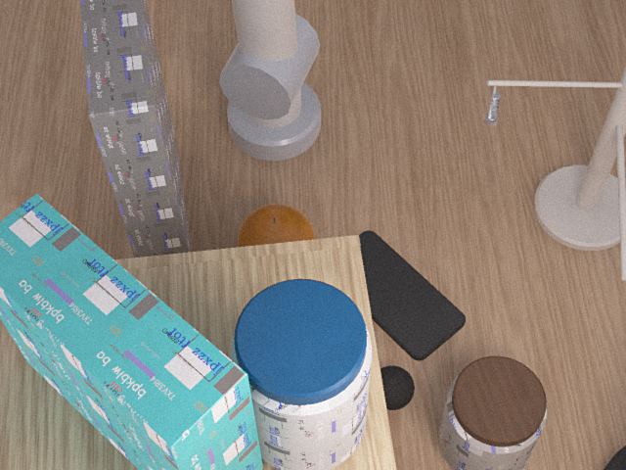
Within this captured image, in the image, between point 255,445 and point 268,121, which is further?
point 268,121

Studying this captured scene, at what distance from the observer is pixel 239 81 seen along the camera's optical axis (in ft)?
3.36

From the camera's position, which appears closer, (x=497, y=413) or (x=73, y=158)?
(x=497, y=413)

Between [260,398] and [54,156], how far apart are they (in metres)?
0.62

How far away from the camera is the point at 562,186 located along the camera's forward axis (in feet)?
3.51

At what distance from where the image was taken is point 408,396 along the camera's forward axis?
36.22 inches

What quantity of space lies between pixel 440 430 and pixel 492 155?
0.35 meters

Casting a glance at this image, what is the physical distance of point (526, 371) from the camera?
2.793ft

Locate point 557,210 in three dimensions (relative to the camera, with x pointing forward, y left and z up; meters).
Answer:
(1.054, -0.266, 0.027)

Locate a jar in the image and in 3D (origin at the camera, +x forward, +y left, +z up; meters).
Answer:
[305, 372], at (0.582, 0.004, -0.083)

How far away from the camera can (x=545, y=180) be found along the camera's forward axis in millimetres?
1076

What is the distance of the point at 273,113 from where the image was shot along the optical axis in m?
1.05

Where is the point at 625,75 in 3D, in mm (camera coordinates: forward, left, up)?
(882, -285, 145)

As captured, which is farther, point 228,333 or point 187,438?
point 228,333

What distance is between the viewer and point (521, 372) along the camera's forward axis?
851 mm

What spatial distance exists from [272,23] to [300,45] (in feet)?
0.24

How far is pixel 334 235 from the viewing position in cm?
105.7

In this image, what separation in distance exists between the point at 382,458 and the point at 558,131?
0.57 meters
